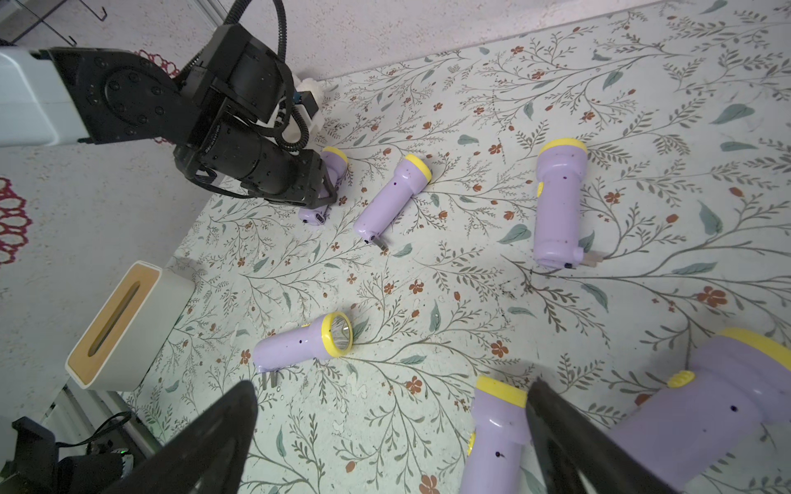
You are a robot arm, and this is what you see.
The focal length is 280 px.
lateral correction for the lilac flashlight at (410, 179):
Right.
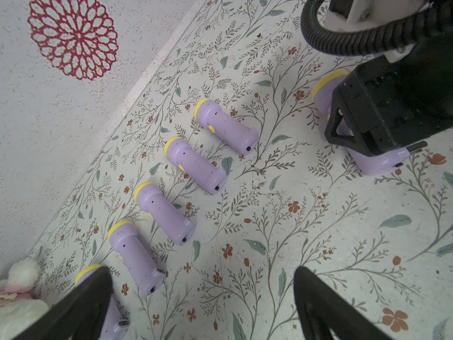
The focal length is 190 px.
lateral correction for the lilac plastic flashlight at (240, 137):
Right.
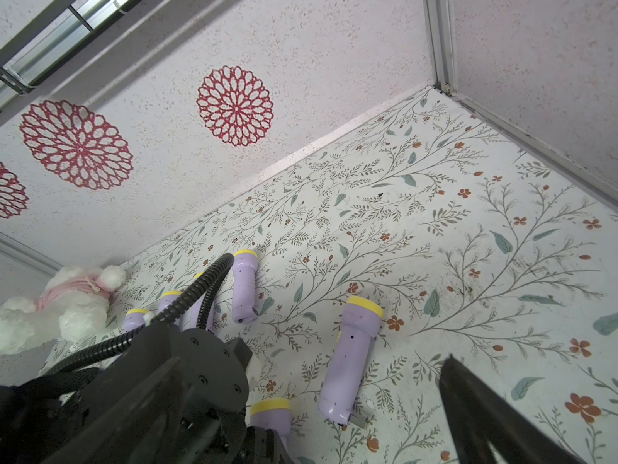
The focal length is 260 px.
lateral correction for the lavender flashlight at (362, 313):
Right.
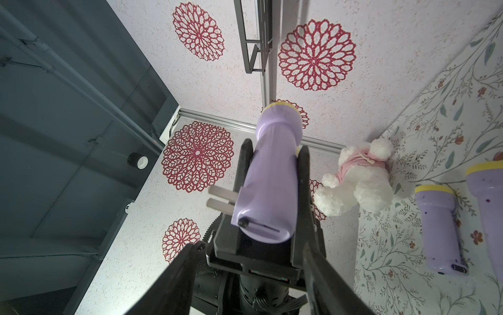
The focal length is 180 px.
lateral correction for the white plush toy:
Right.
